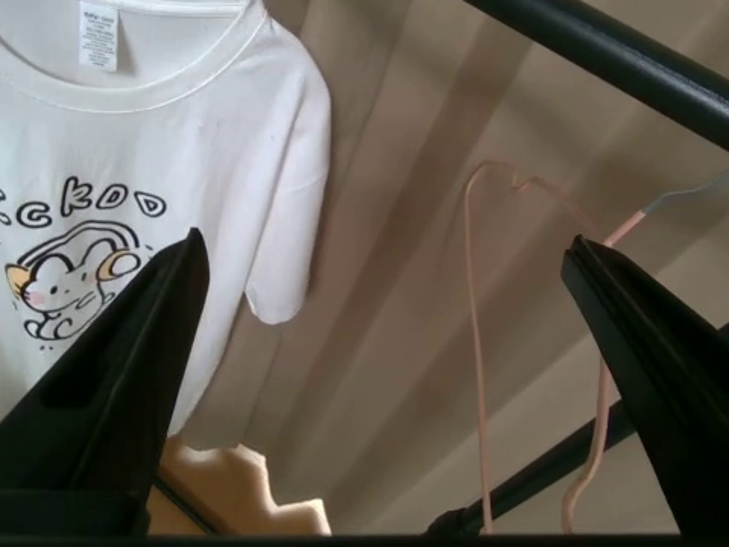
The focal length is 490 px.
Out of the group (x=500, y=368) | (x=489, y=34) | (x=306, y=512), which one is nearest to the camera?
(x=489, y=34)

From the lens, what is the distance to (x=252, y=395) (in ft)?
3.597

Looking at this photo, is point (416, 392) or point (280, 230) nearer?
point (280, 230)

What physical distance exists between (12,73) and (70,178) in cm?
9.9

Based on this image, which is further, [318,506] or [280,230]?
[318,506]

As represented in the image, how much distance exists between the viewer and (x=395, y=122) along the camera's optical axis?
0.567 metres

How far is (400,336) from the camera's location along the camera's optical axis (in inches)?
29.16

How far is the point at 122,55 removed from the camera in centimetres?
38.5

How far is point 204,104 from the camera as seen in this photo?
0.440 meters

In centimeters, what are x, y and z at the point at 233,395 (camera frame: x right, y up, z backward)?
(-29.5, -27.6, -109.1)

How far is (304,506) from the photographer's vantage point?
1223mm

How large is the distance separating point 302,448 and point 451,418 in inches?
17.56

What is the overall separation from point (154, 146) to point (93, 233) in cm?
11.8

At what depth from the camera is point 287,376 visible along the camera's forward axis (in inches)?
38.50

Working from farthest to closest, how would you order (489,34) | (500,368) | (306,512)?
(306,512) > (500,368) > (489,34)

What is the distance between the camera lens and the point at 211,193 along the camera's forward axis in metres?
0.505

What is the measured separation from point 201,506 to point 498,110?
1095mm

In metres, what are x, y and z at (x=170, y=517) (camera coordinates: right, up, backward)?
(-0.441, -0.557, -1.090)

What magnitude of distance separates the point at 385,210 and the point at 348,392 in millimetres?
382

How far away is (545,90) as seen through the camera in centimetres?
45.2

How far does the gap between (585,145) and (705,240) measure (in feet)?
0.446

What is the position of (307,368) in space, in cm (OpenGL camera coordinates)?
(-10.6, -17.9, -91.7)

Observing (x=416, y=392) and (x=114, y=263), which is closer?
(x=114, y=263)
